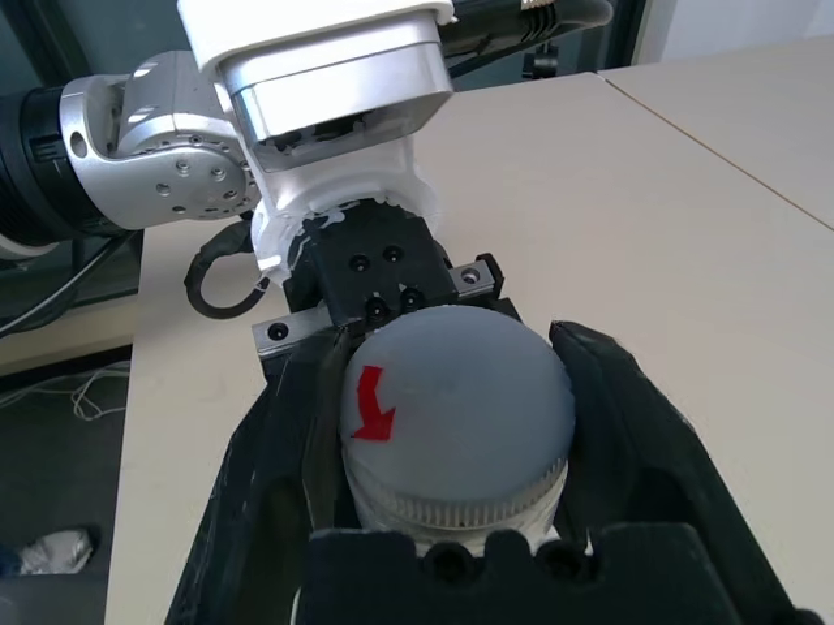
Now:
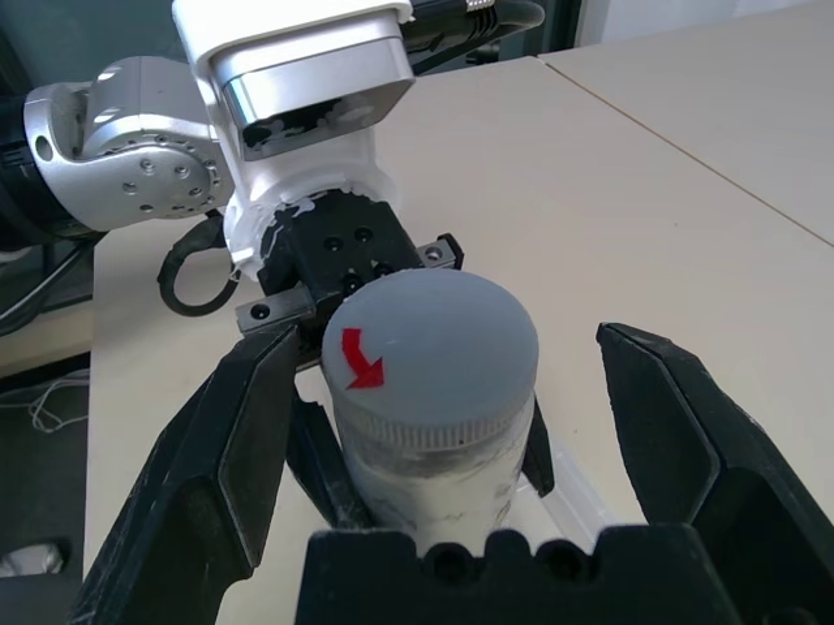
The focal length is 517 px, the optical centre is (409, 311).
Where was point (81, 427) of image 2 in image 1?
[118, 418]
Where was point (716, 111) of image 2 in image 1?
[786, 134]
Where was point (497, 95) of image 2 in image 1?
[551, 110]
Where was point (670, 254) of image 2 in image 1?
[732, 283]
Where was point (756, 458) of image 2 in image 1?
on the gripper
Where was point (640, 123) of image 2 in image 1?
[702, 143]
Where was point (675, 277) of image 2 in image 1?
[737, 309]
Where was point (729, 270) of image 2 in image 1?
[798, 304]
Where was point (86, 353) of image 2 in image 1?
[129, 346]
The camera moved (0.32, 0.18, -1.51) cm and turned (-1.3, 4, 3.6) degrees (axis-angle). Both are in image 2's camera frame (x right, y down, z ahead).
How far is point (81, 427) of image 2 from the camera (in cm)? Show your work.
In image 1: (118, 418)
Lens distortion: small
Without the rotation = (118, 418) rotated by (1.3, -4, -3.6) degrees = (77, 430)
Shift in x = 77 - 81 = -4 px, too small to triangulate
Estimated depth ≈ 120.3 cm
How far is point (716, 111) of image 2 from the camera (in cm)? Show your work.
In image 1: (786, 134)
Lens distortion: small
Without the rotation = (786, 134) rotated by (1.3, -4, -3.6) degrees = (725, 108)
Shift in x = 725 - 716 = 9 px, too small to triangulate
Estimated depth ≈ 67.7 cm
